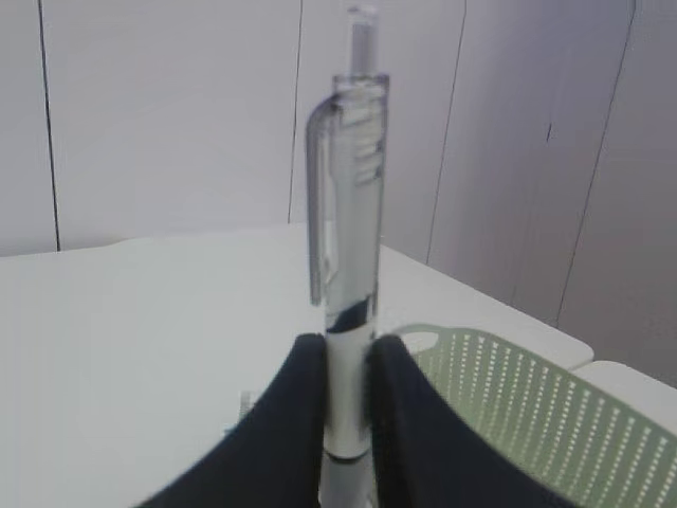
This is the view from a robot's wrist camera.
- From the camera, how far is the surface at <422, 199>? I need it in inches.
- 46.7 in
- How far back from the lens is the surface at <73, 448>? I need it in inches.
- 15.7 in
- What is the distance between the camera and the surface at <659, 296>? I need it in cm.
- 144.6 cm
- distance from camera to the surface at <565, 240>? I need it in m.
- 1.578 m
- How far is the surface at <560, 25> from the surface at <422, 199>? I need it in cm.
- 54.4 cm
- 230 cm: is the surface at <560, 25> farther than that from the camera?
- No
